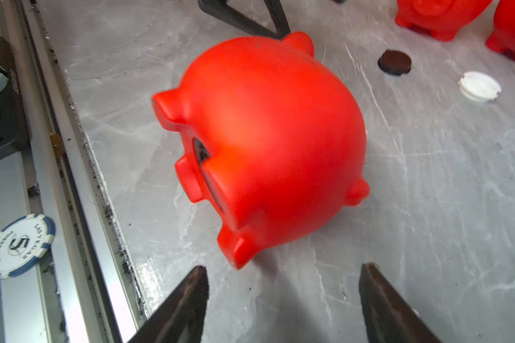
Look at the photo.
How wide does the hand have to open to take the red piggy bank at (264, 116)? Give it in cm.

10.9 centimetres

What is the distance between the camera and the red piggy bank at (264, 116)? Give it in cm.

9.0 centimetres

